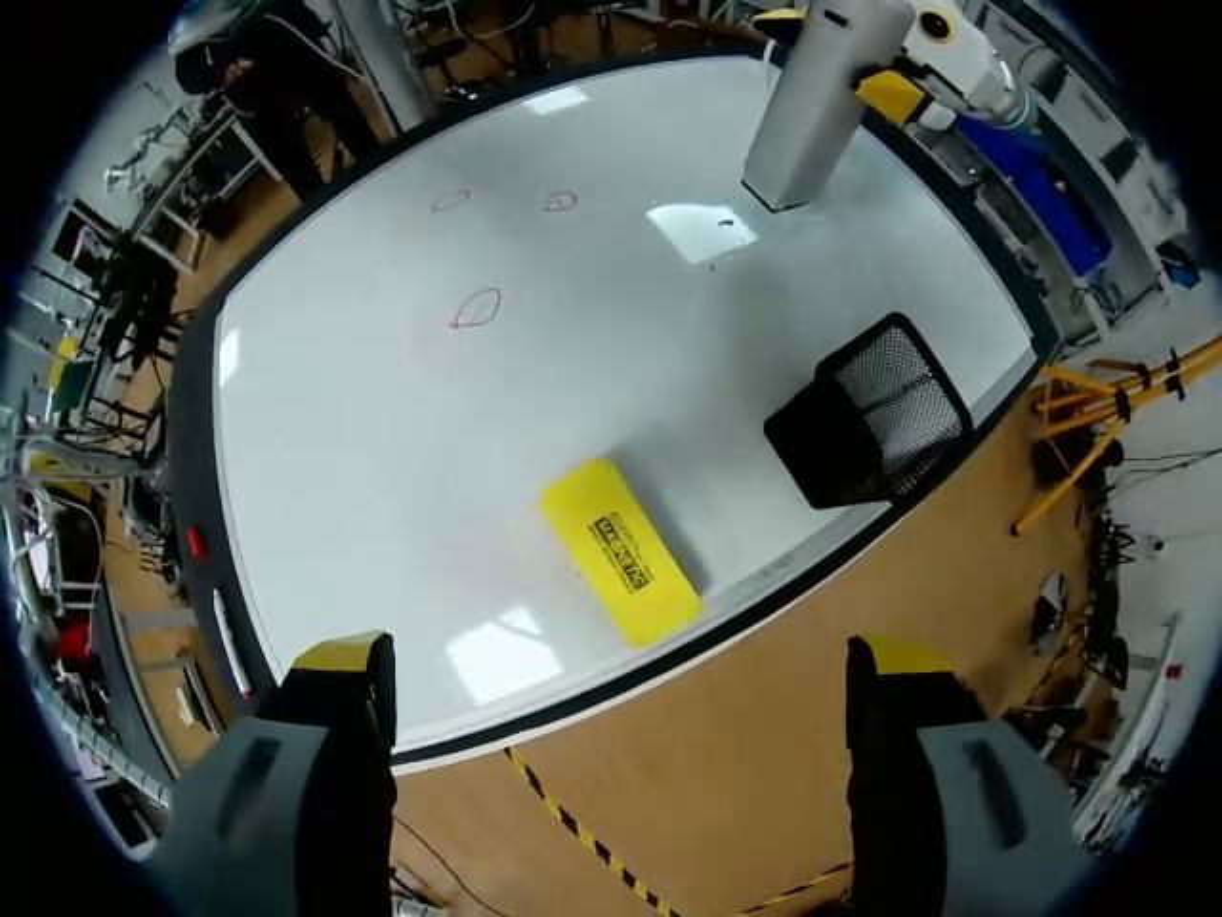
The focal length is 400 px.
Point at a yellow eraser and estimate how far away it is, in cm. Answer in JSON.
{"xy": [592, 507], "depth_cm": 22.7}
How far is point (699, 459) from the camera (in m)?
0.255
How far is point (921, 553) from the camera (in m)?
0.507
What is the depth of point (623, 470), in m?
0.256
